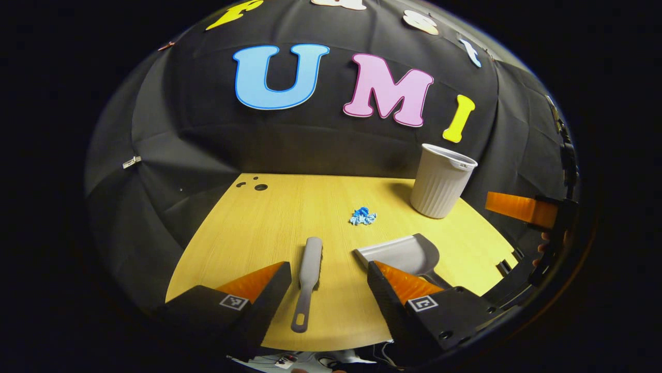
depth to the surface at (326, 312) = 0.222 m
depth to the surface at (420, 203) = 0.521 m
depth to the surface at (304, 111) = 0.515 m
